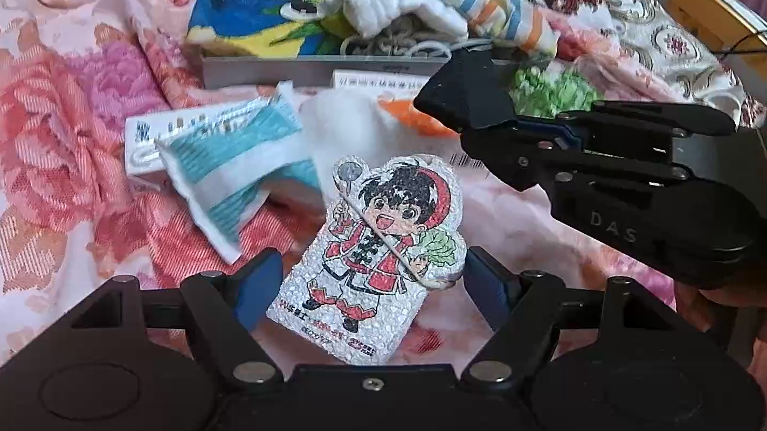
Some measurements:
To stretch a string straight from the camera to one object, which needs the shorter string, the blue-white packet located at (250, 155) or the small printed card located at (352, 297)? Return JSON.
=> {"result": "the small printed card"}
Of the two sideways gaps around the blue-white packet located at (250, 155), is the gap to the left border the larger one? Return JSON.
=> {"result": "no"}
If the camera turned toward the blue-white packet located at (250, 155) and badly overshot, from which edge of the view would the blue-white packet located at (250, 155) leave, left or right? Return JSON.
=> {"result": "right"}
